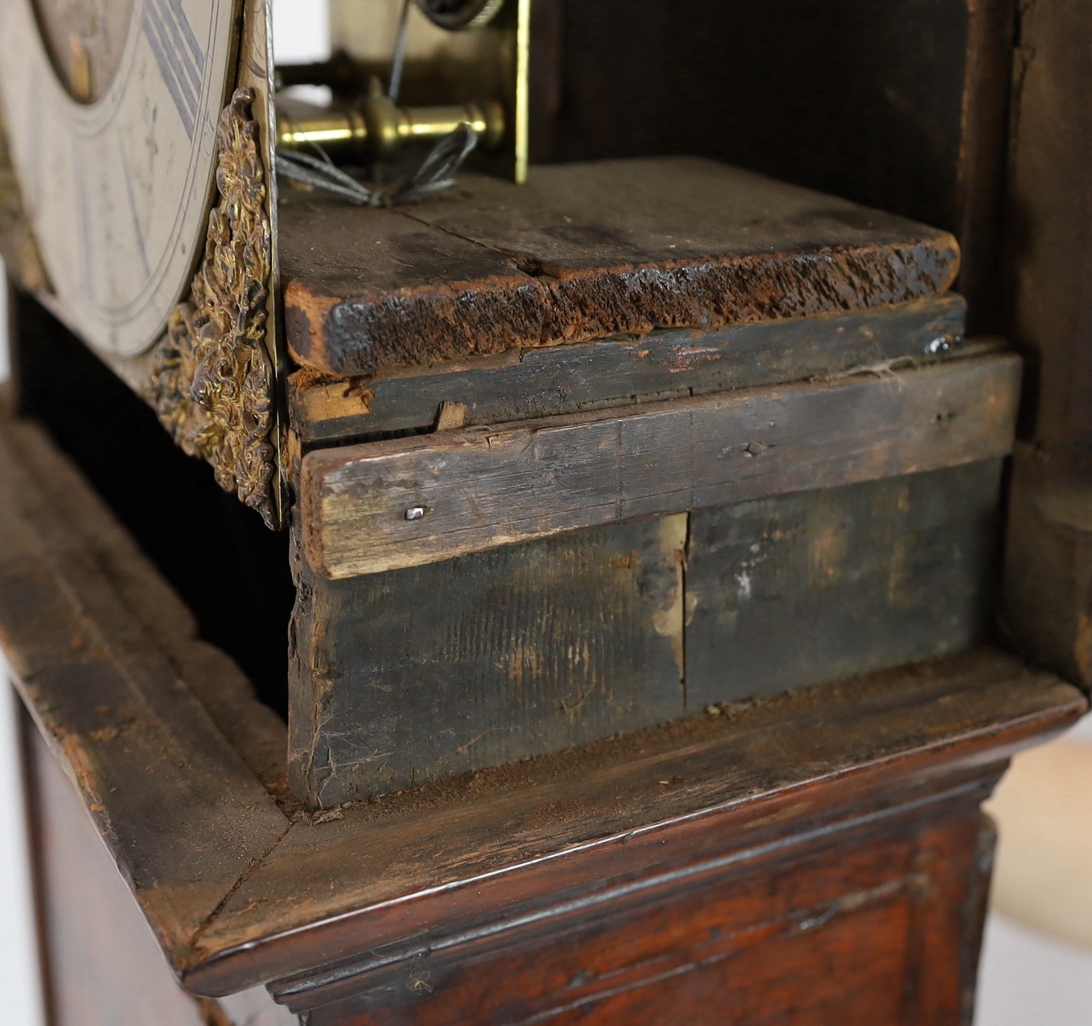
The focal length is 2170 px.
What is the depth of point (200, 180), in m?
0.45
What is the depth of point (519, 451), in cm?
44.9
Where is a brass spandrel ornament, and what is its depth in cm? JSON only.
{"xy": [228, 331], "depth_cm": 44.7}
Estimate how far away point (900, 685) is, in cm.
52.3
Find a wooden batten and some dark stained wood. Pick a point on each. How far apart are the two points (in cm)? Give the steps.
Wooden batten: at (646, 463), depth: about 46.4 cm
Dark stained wood: at (628, 628), depth: about 48.6 cm
Offset across the image: about 3.7 cm
Depth offset = 48.6 - 46.4 = 2.2 cm
Total distance = sqrt(offset across the image^2 + depth offset^2) = sqrt(3.7^2 + 2.2^2) = 4.3 cm
